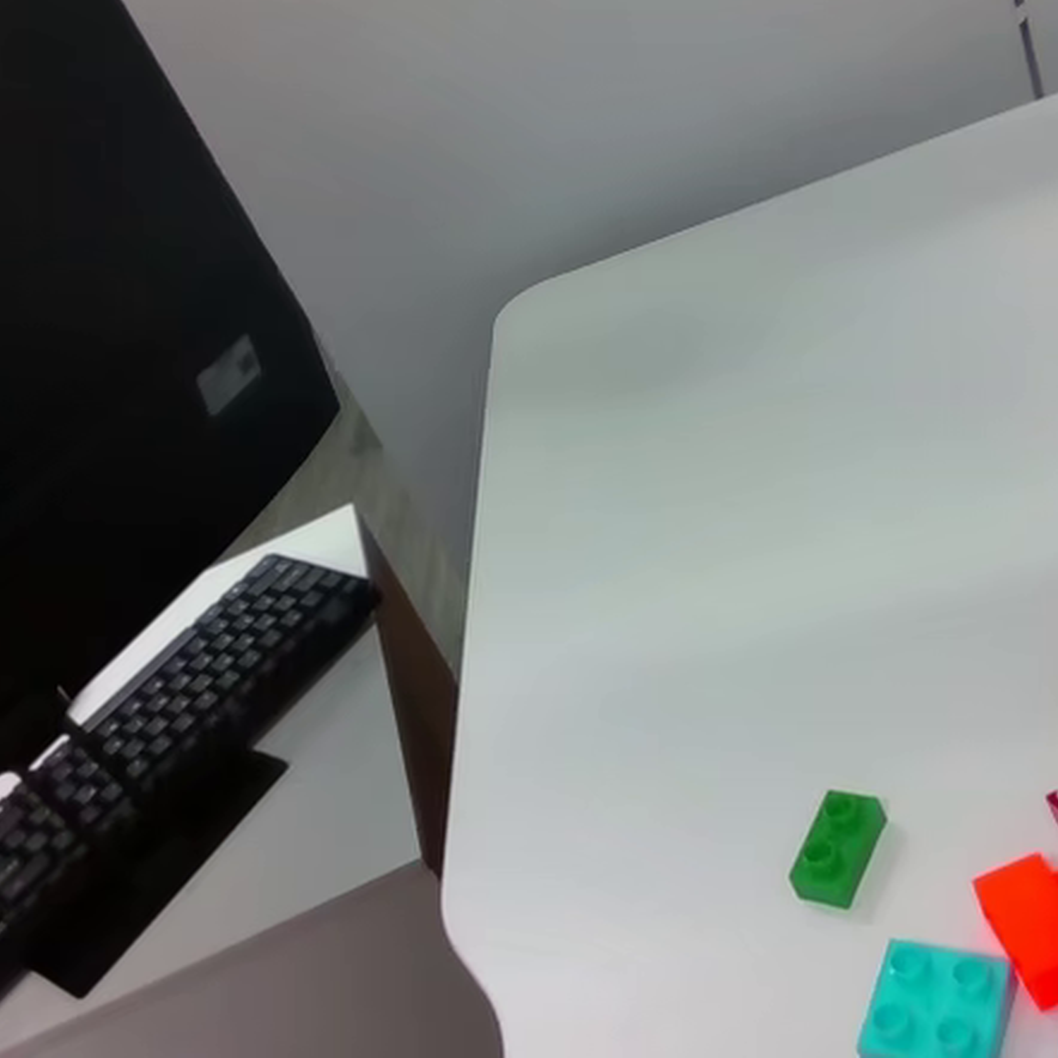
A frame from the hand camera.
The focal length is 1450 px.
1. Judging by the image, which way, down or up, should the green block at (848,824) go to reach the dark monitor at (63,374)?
up
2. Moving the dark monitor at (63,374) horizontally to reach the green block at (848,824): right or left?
right
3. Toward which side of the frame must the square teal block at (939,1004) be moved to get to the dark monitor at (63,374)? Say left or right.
left
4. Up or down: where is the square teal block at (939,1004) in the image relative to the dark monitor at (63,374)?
down
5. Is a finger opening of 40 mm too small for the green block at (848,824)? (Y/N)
N
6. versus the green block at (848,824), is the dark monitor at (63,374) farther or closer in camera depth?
farther
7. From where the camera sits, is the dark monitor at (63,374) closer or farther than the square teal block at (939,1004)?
farther
